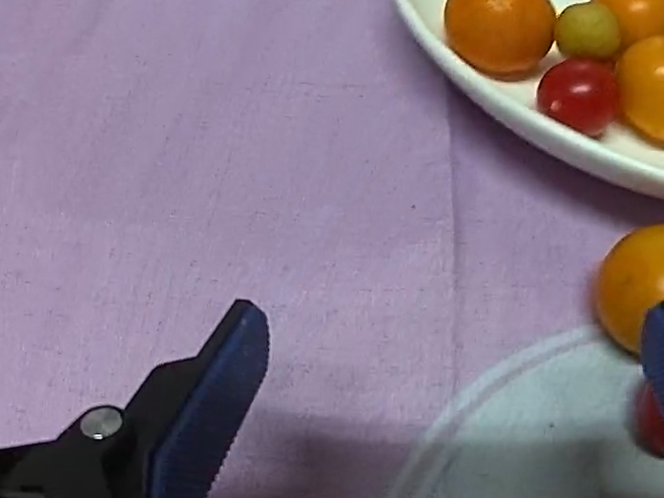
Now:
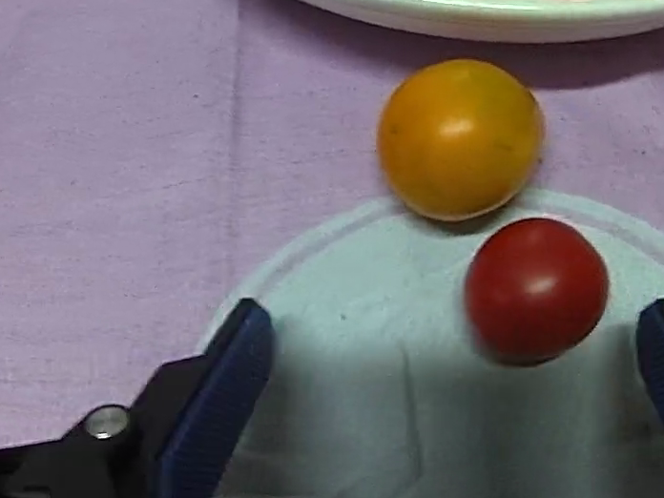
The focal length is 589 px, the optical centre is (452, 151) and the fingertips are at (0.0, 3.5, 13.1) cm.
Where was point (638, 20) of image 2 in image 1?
out of view
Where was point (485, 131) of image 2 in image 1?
out of view
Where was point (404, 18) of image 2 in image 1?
[603, 168]
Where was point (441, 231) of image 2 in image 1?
[631, 360]
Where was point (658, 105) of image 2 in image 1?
out of view
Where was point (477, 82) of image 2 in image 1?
out of view
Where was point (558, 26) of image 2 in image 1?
out of view
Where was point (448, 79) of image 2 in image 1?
[662, 241]
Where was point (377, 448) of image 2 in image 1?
out of view
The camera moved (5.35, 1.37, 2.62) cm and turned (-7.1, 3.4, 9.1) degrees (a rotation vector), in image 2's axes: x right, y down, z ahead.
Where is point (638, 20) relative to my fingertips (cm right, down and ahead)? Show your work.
Match in image 1: out of view, so can't triangulate
Depth by eye ≈ 14.8 cm
Right of the camera ≈ 4.9 cm
Down from the camera ≈ -3.5 cm
Offset = (right, down, depth) - fingertips = (4.9, -3.5, 14.8) - (0.0, 3.5, 13.1) = (4.9, -7.0, 1.7) cm
Between the fingers? no
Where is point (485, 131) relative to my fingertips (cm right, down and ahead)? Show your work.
Match in image 1: out of view, so can't triangulate
Depth by eye ≈ 12.6 cm
Right of the camera = (x - centre x) × depth / focal length = (485 - 452) × 12.6 / 589 = 0.7 cm
Down from the camera = (y - centre y) × depth / focal length = (131 - 151) × 12.6 / 589 = -0.4 cm
Offset = (right, down, depth) - fingertips = (0.7, -0.4, 12.6) - (0.0, 3.5, 13.1) = (0.7, -3.9, -0.5) cm
Between the fingers? no
